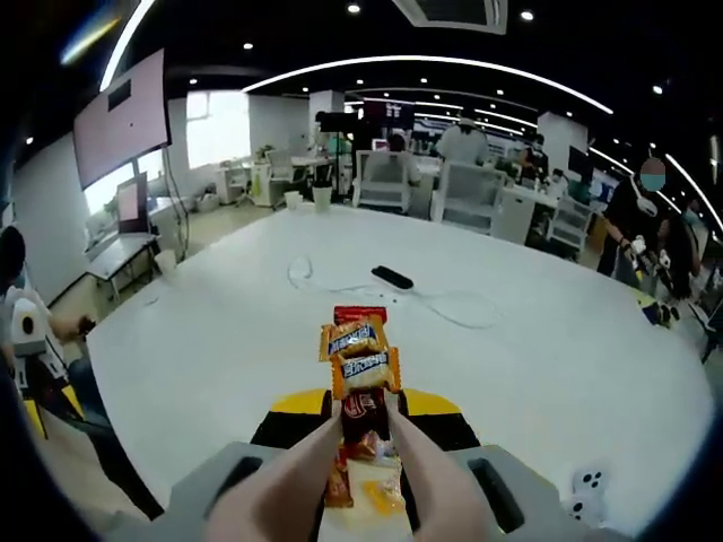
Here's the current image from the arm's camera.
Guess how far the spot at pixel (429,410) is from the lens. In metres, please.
0.083 metres
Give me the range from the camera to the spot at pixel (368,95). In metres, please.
4.928 metres
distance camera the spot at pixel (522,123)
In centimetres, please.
409.4 centimetres
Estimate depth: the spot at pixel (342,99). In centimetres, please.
482.1 centimetres
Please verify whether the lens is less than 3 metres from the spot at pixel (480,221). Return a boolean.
true
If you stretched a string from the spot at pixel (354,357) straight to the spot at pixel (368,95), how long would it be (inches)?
269.1 inches
